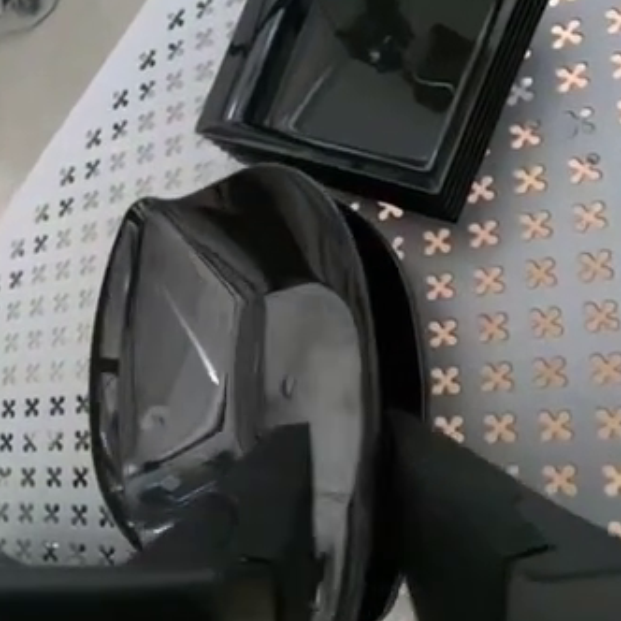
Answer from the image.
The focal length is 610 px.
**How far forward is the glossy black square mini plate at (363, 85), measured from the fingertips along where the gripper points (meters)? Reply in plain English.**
It's 0.050 m.

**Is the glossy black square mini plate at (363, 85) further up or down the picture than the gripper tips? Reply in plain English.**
The glossy black square mini plate at (363, 85) is further up in the picture.

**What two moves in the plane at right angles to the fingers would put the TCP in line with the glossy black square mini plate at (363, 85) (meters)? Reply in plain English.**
Slide 0.008 m right and 0.060 m up.

